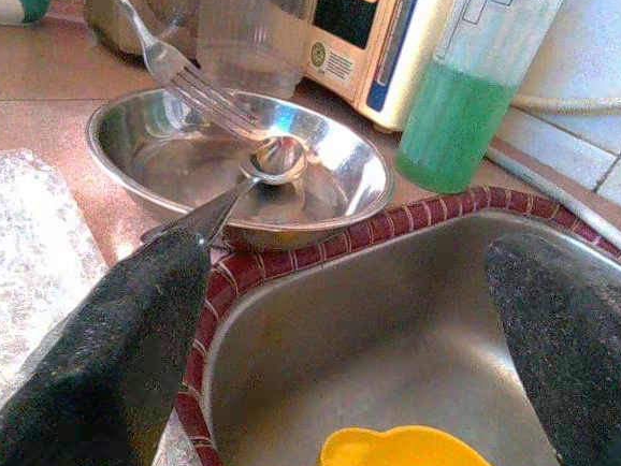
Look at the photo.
Input: quick check: the spot at pixel [559, 268] or the spot at pixel [392, 75] closer to cam?
Output: the spot at pixel [559, 268]
Input: Report the depth value at the spot at pixel [421, 206]. Roughly is fine.
Output: 29 cm
Input: Could you tell me how far apart the spot at pixel [211, 308] and the spot at pixel [428, 434] really are? Roughly is fine.
Output: 18 cm
Input: Depth-wise, which is further back, the spot at pixel [211, 308] or the spot at pixel [157, 379]?
Output: the spot at pixel [211, 308]
